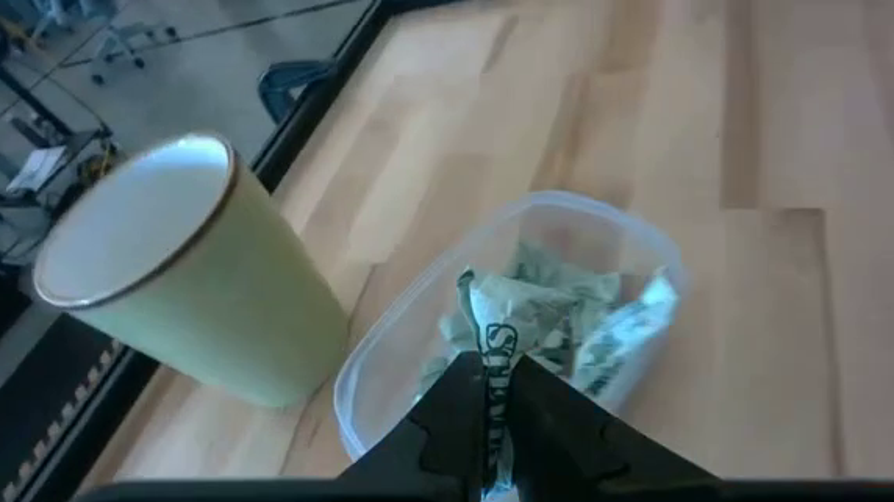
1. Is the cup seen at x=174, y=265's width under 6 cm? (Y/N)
N.
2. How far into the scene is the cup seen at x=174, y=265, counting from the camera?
Around 18.1 cm.
